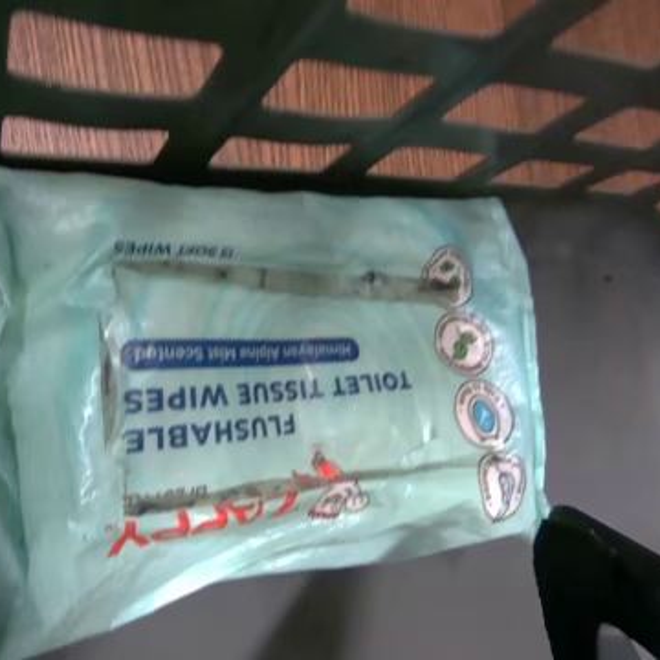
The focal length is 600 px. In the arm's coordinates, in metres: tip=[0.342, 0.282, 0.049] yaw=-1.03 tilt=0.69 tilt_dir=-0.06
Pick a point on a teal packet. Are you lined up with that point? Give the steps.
Teal packet: pixel (255, 413)
Spot straight below the gripper: (227, 536)
Offset right in the image ~ 0.005 m
Offset up in the image ~ 0.020 m
Image right, in the arm's axes = (cos(yaw), sin(yaw)) = (cos(-1.03), sin(-1.03)) = (0.515, -0.857)
Image up, in the arm's axes = (-sin(yaw), cos(yaw)) = (0.857, 0.515)
Move = offset right * image right + offset up * image up = 0.005 * (0.515, -0.857) + 0.020 * (0.857, 0.515) = (0.020, 0.006) m
Target = tip + move = (0.342, 0.282) + (0.020, 0.006) = (0.362, 0.288) m
Distance to move = sqrt(0.020**2 + 0.006**2) = 0.021 m
Lined up (within 0.02 m)? 0.021 >= 0.02, so no
